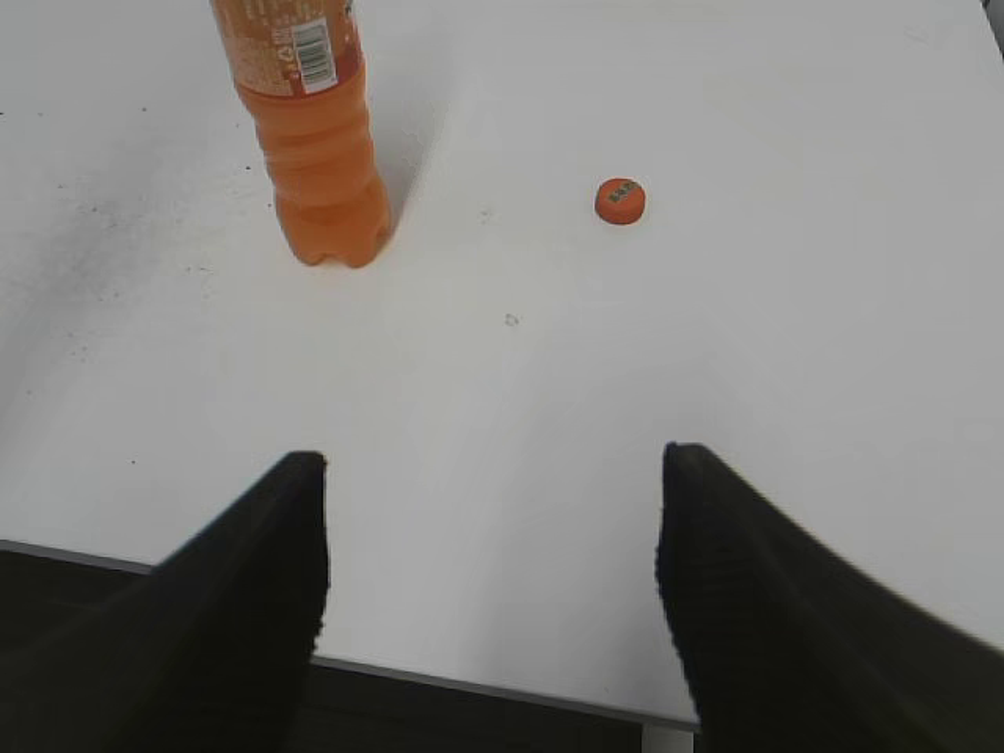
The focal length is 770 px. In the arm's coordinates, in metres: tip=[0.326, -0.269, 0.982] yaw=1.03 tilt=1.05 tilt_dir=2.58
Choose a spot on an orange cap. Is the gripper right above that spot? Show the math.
Orange cap: at (622, 196)
Going straight down, the gripper lands at: (467, 748)
Gap right in the picture: about 0.090 m
Gap up in the picture: about 0.292 m
Picture right, in the arm's axes = (cos(yaw), sin(yaw)) = (cos(1.03), sin(1.03)) = (0.515, 0.857)
Picture up, in the arm's axes = (-sin(yaw), cos(yaw)) = (-0.857, 0.515)
Move = gap right * picture right + gap up * picture up = 0.090 * (0.515, 0.857) + 0.292 * (-0.857, 0.515) = (-0.204, 0.228) m
Goal = tip + move = (0.326, -0.269) + (-0.204, 0.228) = (0.122, -0.041) m
Distance to move = sqrt((-0.204)^2 + 0.228^2) = 0.306 m
Lined up (within 0.02 m)? 0.306 >= 0.02, so no
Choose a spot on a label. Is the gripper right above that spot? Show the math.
Label: at (291, 47)
Going straight down, the gripper lands at: (467, 748)
Gap right in the picture: about -0.082 m
Gap up in the picture: about 0.257 m
Picture right, in the arm's axes = (cos(yaw), sin(yaw)) = (cos(1.03), sin(1.03)) = (0.515, 0.857)
Picture up, in the arm's axes = (-sin(yaw), cos(yaw)) = (-0.857, 0.515)
Move = gap right * picture right + gap up * picture up = -0.082 * (0.515, 0.857) + 0.257 * (-0.857, 0.515) = (-0.262, 0.062) m
Goal = tip + move = (0.326, -0.269) + (-0.262, 0.062) = (0.064, -0.207) m
Distance to move = sqrt((-0.262)^2 + 0.062^2) = 0.269 m
Lined up (within 0.02 m)? 0.269 >= 0.02, so no
